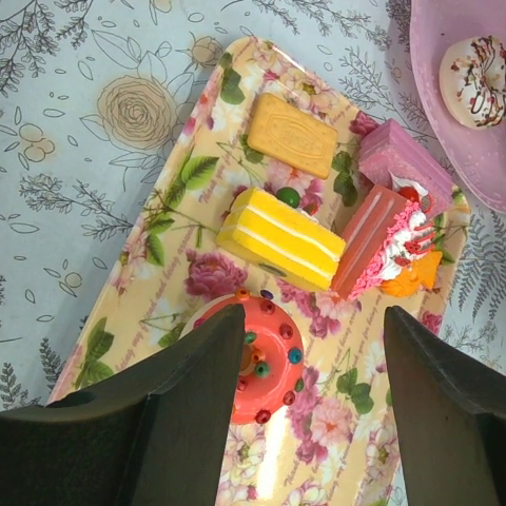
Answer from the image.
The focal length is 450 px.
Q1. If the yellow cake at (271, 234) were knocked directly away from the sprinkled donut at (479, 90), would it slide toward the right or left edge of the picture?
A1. left

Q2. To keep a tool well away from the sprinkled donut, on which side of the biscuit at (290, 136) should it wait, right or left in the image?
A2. left

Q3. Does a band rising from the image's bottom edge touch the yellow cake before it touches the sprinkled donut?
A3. yes

